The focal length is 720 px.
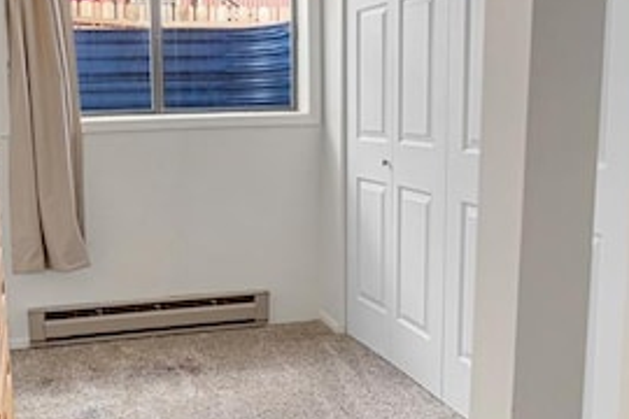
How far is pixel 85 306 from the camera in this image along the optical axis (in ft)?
11.3

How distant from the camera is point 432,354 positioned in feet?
9.84

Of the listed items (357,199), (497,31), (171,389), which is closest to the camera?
(497,31)

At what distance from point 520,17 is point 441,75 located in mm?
1246

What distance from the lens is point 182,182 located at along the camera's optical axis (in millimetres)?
3547

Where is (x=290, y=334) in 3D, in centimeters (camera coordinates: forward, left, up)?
(366, 14, -63)

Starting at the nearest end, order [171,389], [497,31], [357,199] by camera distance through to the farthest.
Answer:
[497,31]
[171,389]
[357,199]

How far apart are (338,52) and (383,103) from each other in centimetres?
45

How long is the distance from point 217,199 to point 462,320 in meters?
1.40

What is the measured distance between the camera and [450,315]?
2862mm

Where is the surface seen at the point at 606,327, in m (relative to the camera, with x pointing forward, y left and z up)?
(2.14, -0.79, -0.32)

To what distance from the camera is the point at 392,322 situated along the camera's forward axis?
3278mm

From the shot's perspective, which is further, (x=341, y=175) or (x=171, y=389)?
(x=341, y=175)

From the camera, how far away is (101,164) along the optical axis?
340cm

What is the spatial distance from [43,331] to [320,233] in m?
1.50

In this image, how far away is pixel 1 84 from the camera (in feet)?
10.3

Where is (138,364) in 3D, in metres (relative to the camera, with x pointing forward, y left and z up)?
(3.18, 0.81, -0.70)

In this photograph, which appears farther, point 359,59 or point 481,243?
point 359,59

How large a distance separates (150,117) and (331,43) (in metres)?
0.97

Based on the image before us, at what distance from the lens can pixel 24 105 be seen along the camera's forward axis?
3.16m

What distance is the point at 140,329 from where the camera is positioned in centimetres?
355

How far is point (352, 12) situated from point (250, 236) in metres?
1.21

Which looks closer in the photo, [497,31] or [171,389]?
[497,31]
